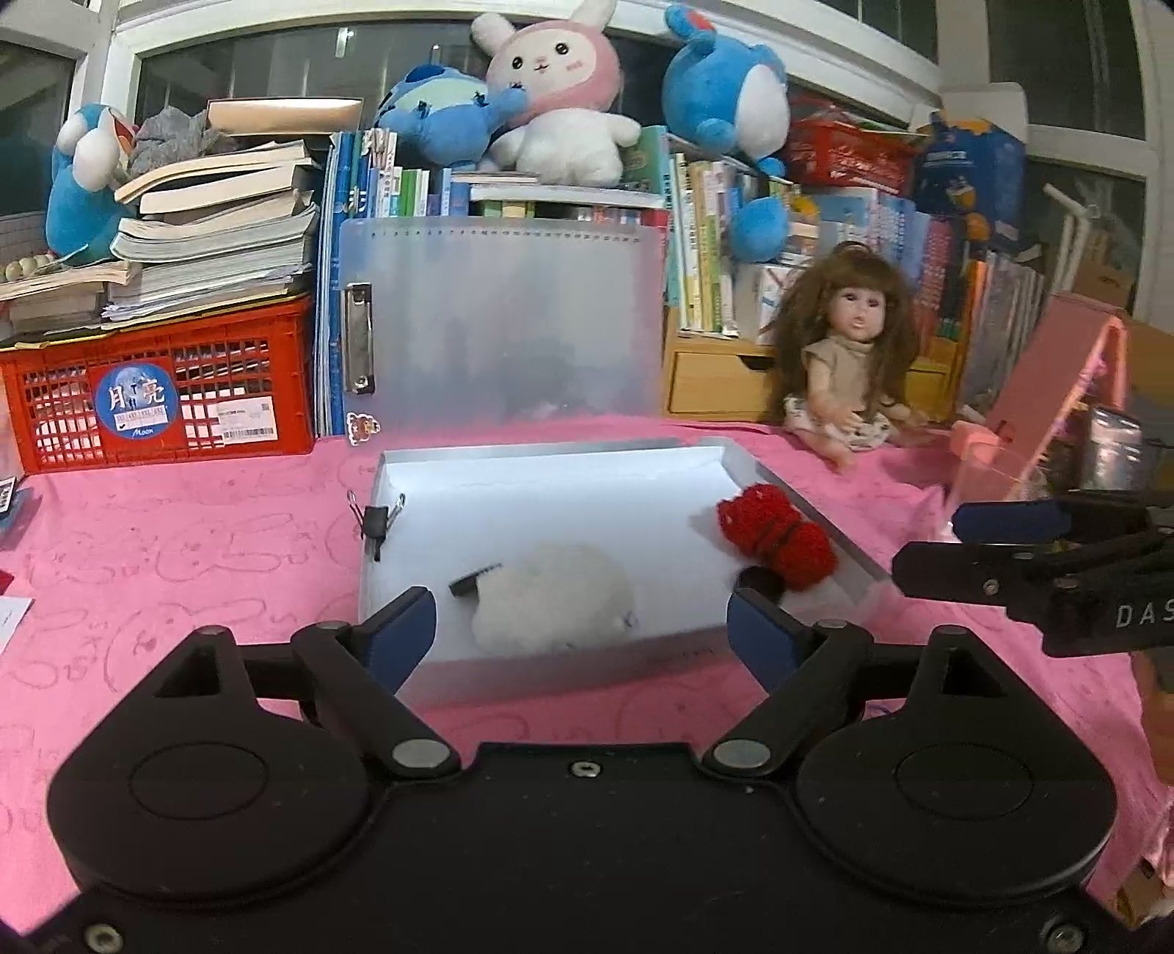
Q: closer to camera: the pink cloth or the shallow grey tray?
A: the pink cloth
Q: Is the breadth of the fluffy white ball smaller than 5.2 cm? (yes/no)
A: no
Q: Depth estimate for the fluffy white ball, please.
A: 26.3 cm
